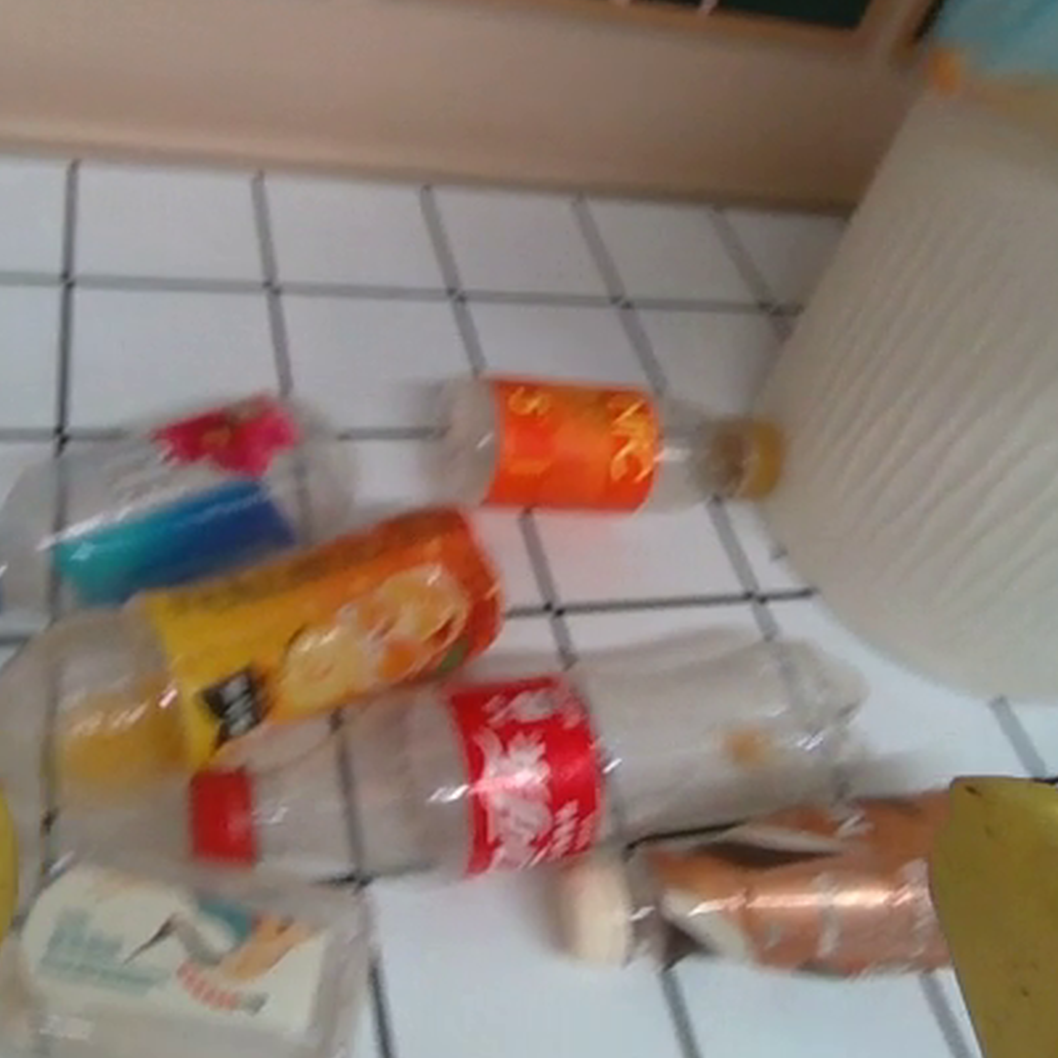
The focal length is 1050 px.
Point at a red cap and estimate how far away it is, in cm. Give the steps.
Pixel: (218, 797)
Edge pixels: (217, 770), (225, 862)
Span in pixels = √((225 − 217)² + (862 − 770)²) = 92 px
True span ≈ 2.7 cm
Depth = focal length × true span ÷ span in pixels = 1050 × 2.7 ÷ 92 = 30.8 cm
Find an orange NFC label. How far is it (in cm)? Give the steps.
Pixel: (577, 445)
Edge pixels: (570, 506), (576, 387)
Span in pixels = √((576 − 570)² + (506 − 387)²) = 119 px
True span ≈ 5.1 cm
Depth = focal length × true span ÷ span in pixels = 1050 × 5.1 ÷ 119 = 45.0 cm
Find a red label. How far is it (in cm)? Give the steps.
Pixel: (530, 749)
Edge pixels: (518, 681), (538, 863)
Span in pixels = √((538 − 518)² + (863 − 681)²) = 183 px
True span ≈ 5.7 cm
Depth = focal length × true span ÷ span in pixels = 1050 × 5.7 ÷ 183 = 32.7 cm
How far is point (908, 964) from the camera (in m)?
0.34
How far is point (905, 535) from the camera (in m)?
0.43
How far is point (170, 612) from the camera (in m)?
0.33
